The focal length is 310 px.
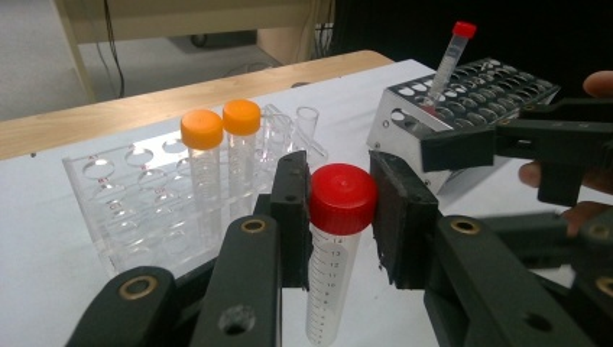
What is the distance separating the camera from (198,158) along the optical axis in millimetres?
166

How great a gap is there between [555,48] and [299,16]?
127.3cm

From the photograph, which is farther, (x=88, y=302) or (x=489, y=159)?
(x=88, y=302)

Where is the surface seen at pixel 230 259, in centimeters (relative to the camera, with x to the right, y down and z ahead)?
(-1.4, 1.6, 5.9)

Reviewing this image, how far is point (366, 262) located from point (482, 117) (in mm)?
187

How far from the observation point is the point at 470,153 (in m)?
0.17

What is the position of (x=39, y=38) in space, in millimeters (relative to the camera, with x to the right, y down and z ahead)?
(-1661, -844, 1944)

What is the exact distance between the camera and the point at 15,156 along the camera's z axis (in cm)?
31.0

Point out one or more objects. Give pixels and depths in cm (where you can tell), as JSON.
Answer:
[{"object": "red-capped tube", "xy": [334, 245], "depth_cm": 10.1}, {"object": "clear rack", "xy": [145, 210]}]

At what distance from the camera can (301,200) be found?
7.3 centimetres

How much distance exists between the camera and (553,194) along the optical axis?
16.5cm

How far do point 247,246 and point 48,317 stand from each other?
21.0 centimetres

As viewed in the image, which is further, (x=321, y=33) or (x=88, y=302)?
(x=321, y=33)

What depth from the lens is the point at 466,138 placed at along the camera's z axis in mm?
169

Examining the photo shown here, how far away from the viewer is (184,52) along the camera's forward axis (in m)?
2.08

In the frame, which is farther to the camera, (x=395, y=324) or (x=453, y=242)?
(x=395, y=324)

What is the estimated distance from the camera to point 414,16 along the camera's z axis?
3.769 ft

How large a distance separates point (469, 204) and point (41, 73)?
214.7 cm
